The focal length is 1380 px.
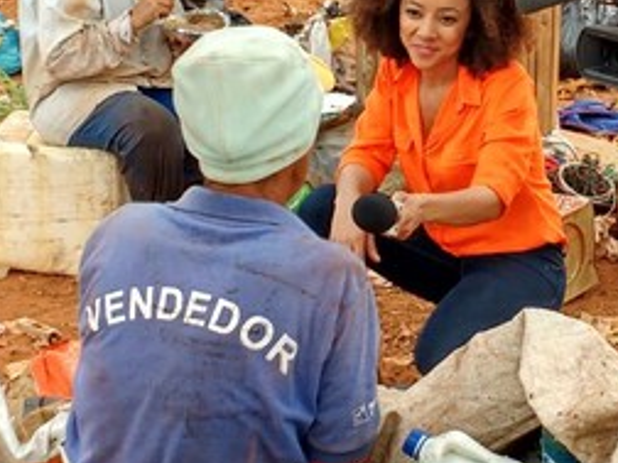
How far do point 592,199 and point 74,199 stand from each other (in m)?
1.80

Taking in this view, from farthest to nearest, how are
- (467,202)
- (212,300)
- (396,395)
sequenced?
(467,202) > (396,395) > (212,300)

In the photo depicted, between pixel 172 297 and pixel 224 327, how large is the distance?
9cm

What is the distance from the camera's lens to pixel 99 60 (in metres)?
4.51

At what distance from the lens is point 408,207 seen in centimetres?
329

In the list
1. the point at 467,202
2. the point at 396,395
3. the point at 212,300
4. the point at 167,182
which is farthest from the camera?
the point at 167,182

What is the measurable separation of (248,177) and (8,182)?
266cm

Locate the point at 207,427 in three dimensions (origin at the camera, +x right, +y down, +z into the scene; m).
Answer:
(-0.16, 0.31, 2.24)

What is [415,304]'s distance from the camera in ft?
15.4

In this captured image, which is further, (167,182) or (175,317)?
(167,182)

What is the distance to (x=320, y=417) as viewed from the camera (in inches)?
91.6

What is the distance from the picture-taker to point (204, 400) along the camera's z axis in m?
2.22

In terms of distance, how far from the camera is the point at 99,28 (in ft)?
14.7

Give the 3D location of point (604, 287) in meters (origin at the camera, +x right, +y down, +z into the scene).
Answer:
(1.01, 0.20, 4.72)

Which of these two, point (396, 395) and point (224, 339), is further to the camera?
point (396, 395)

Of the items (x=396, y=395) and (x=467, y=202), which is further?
(x=467, y=202)

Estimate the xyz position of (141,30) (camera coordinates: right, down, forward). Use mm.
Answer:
(-556, -667, 4617)

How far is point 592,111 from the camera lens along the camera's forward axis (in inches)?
239

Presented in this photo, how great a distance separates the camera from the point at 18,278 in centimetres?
487

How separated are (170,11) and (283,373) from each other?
258cm

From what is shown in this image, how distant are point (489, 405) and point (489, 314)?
2.76 feet

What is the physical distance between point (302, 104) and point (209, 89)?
154 millimetres

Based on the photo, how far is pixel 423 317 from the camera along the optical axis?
181 inches
